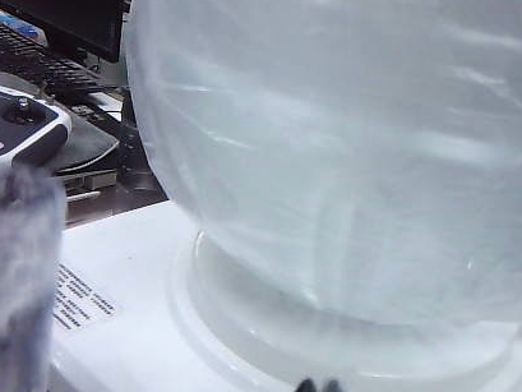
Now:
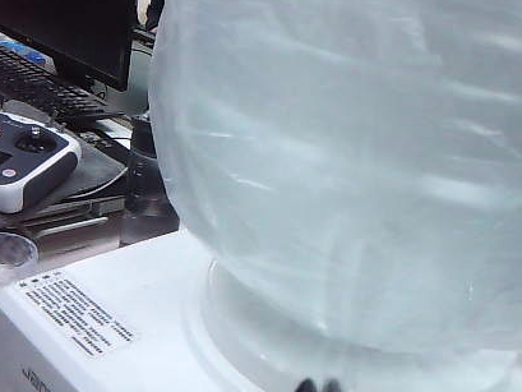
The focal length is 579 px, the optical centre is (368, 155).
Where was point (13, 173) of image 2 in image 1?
[1, 145]
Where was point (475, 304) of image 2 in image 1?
[474, 272]
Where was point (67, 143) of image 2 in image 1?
[56, 115]
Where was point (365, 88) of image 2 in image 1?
[353, 33]
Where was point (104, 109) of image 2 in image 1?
[96, 82]
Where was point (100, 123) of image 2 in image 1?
[92, 96]
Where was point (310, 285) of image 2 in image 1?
[297, 253]
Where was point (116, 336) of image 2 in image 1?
[96, 309]
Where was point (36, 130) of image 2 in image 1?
[24, 102]
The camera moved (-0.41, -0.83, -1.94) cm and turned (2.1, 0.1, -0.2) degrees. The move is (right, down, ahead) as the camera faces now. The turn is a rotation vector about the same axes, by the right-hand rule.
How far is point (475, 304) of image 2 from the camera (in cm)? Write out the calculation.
In image 1: (474, 272)
Lens distortion: small
Without the rotation = (474, 272) rotated by (-2.1, -0.1, 0.2) degrees = (473, 295)
Disparity in y = 295 - 304 = -9 px, too small to triangulate
Depth by eye ≈ 24.4 cm
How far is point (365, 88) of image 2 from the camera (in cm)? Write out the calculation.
In image 1: (353, 33)
Lens distortion: small
Without the rotation = (353, 33) rotated by (-2.1, -0.1, 0.2) degrees = (352, 55)
Disparity in y = 55 - 88 = -33 px
Pixels from centre = 55 - 155 = -100 px
Depth = (focal length · move down - pixels from centre · move ahead) / disparity = (579 · (-0.83) - (-100) · (-1.94)) / (-33) = (-480.57 - 194) / (-33) = -674.57 / (-33) = 20.4 cm
